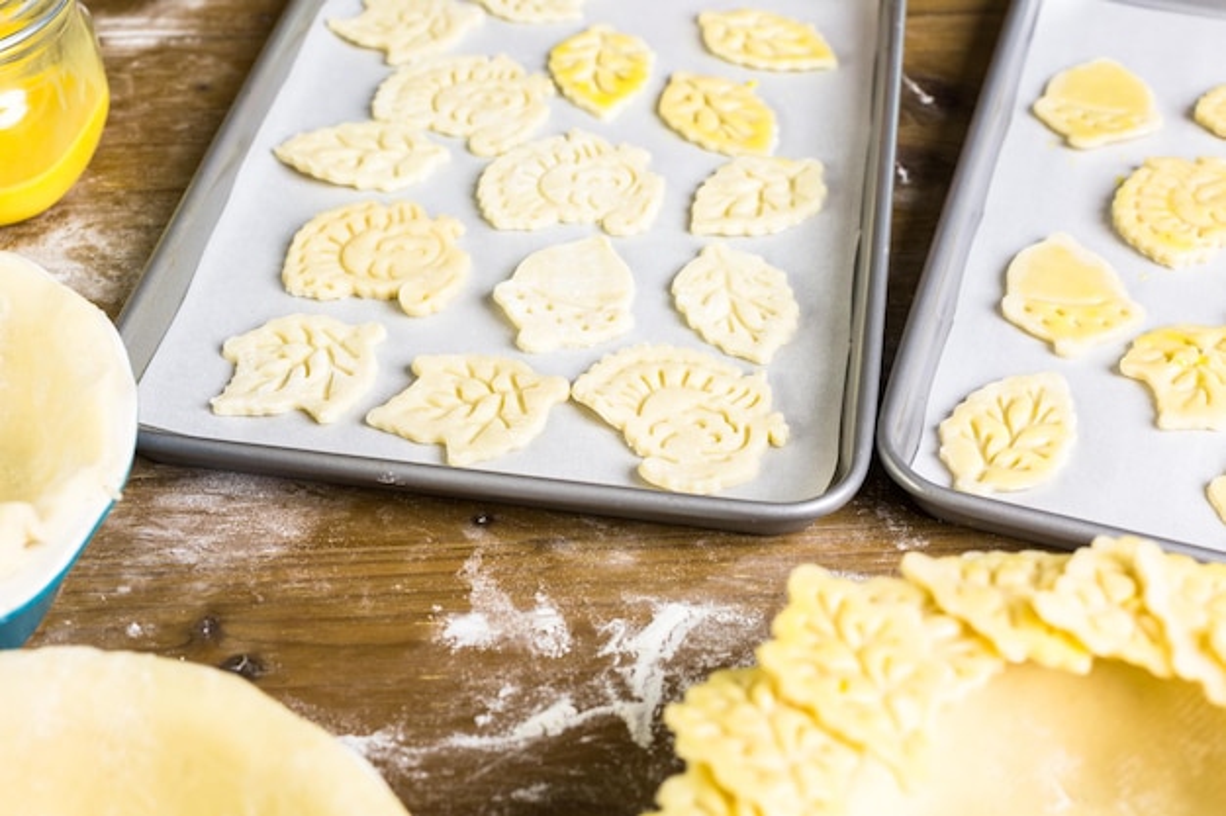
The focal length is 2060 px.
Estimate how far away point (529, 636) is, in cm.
71.4
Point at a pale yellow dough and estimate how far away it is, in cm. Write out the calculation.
Position in the image: (1068, 296)
Opposite edges: (1009, 269), (1134, 325)
Size in the image = √((1134 − 1009)² + (325 − 269)²) = 137 px
Actual size ≈ 5.5 cm
Distance = focal length × actual size / size in the image = 2060 × 5.5 / 137 = 82.7 cm
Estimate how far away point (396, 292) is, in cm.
83.2
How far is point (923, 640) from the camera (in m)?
0.62
